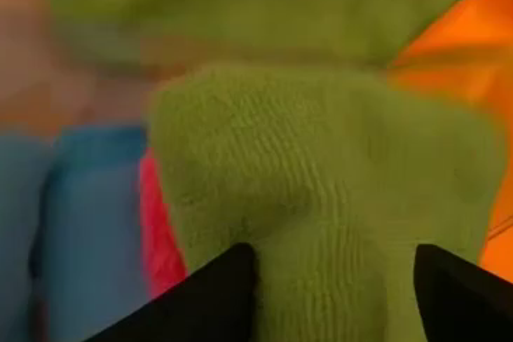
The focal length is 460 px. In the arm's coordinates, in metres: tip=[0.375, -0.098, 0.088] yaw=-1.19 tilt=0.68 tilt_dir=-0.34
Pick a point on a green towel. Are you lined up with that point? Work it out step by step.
Green towel: pixel (332, 170)
Spot straight below the gripper: (342, 269)
Offset right in the image ~ -0.007 m
Offset up in the image ~ 0.022 m
Image right, in the arm's axes = (cos(yaw), sin(yaw)) = (cos(-1.19), sin(-1.19)) = (0.372, -0.928)
Image up, in the arm's axes = (-sin(yaw), cos(yaw)) = (0.928, 0.372)
Move = offset right * image right + offset up * image up = -0.007 * (0.372, -0.928) + 0.022 * (0.928, 0.372) = (0.018, 0.015) m
Goal = tip + move = (0.375, -0.098) + (0.018, 0.015) = (0.393, -0.083) m
Length of the move = sqrt(0.018**2 + 0.015**2) = 0.023 m
Lined up (within 0.02 m)? 0.023 >= 0.02, so no
